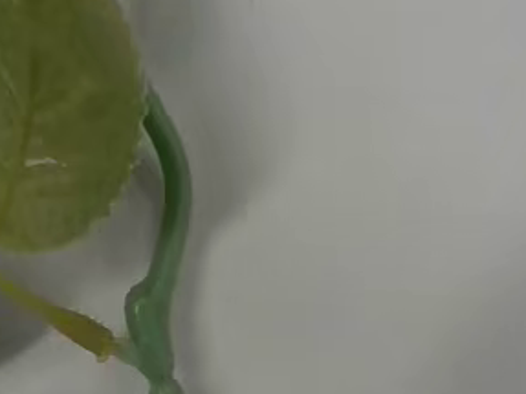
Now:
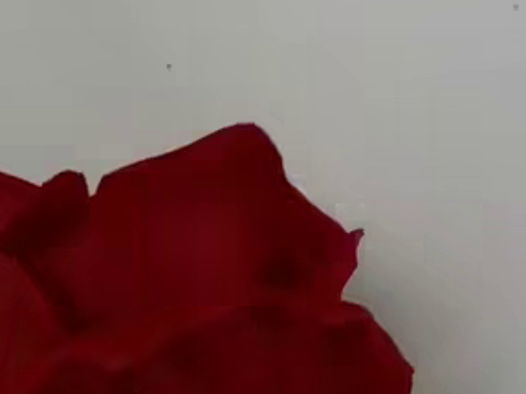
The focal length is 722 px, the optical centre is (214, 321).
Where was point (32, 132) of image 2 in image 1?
out of view
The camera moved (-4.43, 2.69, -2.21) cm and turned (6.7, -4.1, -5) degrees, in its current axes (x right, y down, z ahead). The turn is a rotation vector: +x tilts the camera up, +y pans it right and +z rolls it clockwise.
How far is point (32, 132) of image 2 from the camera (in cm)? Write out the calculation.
Same point in image 1: out of view, so can't triangulate
Depth ≈ 14.3 cm
